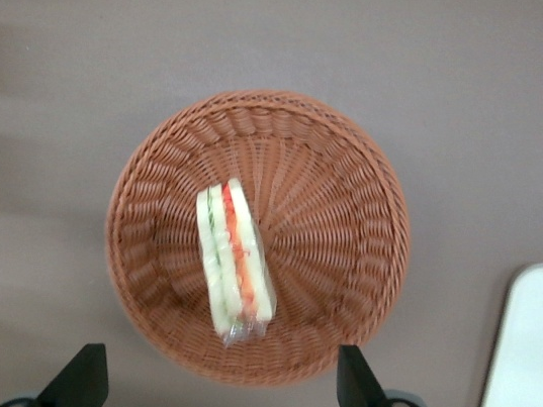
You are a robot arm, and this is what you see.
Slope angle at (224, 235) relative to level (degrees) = 46
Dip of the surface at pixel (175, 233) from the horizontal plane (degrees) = 4
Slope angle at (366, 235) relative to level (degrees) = 61
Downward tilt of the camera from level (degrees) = 84
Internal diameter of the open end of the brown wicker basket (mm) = 274
